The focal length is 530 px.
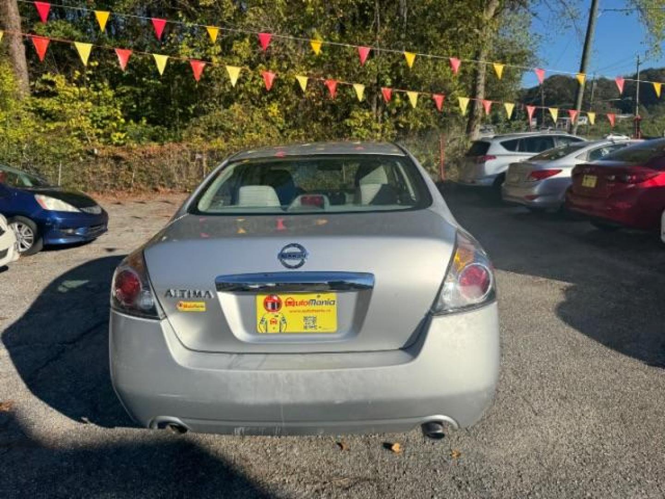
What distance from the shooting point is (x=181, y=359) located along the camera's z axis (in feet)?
7.09

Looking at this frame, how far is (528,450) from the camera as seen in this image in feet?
8.63

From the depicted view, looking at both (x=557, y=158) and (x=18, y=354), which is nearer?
(x=18, y=354)

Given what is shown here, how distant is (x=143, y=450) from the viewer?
2676 millimetres

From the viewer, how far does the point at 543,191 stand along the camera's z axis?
9.18 meters

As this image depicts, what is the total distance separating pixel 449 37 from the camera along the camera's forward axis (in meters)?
16.0

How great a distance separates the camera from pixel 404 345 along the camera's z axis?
7.14 feet

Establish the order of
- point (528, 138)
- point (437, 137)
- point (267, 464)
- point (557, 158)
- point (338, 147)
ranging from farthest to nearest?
point (437, 137)
point (528, 138)
point (557, 158)
point (338, 147)
point (267, 464)

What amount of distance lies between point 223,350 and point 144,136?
50.7 ft

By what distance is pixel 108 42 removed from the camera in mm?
19250

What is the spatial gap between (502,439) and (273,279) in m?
1.52

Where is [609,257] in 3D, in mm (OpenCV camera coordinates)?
(3380, 93, 6512)

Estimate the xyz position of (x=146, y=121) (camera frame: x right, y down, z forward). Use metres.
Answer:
(-6.54, -4.49, 18.80)

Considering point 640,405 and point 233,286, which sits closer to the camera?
point 233,286

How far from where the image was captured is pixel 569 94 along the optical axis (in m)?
41.0

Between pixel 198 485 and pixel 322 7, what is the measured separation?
16052 mm

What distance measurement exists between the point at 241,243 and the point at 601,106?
59.4m

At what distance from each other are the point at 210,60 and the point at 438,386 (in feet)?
52.6

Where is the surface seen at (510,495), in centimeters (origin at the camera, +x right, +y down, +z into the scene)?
(77, 106, 230)

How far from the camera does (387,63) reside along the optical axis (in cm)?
1593

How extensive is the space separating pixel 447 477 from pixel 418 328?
79 cm

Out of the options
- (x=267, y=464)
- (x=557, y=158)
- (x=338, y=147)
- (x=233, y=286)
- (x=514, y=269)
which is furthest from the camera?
(x=557, y=158)

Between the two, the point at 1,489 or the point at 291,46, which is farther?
the point at 291,46
